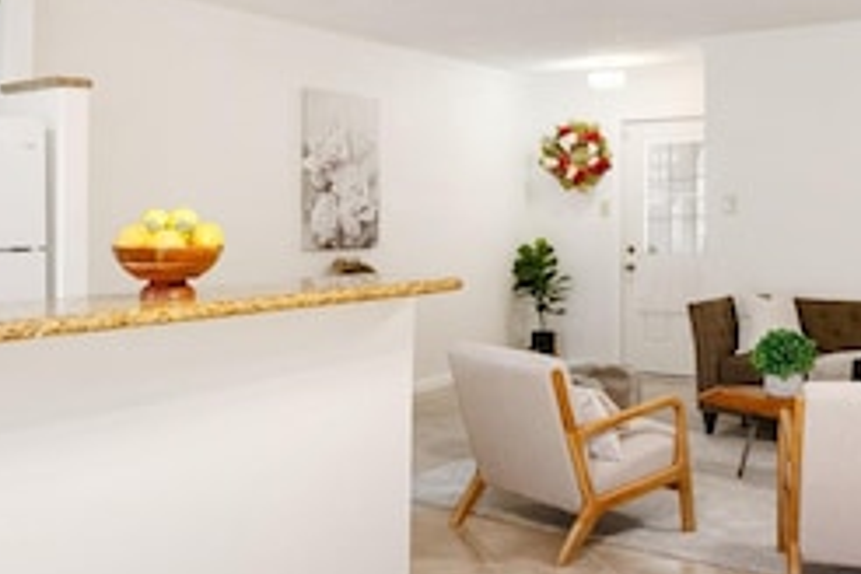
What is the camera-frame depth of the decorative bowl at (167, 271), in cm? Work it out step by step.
Opposite edges: (113, 256), (221, 256)
Physical span across the line of sight ≈ 27.4 cm
Span in pixels = 221 - 113 = 108 px
Focal length ≈ 1100 px
Depth = focal length * physical span / span in pixels = 1100 * 27.4 / 108 = 279.1 cm
